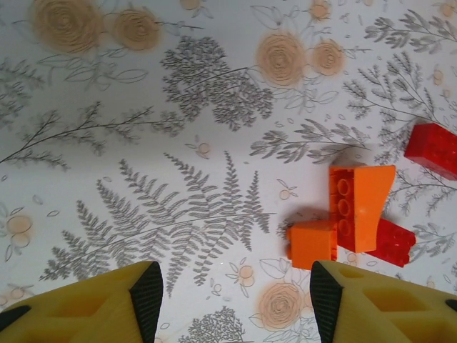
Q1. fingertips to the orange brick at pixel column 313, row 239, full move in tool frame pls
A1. 5.7 centimeters to the right / 6.0 centimeters down / 9.1 centimeters forward

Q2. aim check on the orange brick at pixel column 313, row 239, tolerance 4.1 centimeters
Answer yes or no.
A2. no

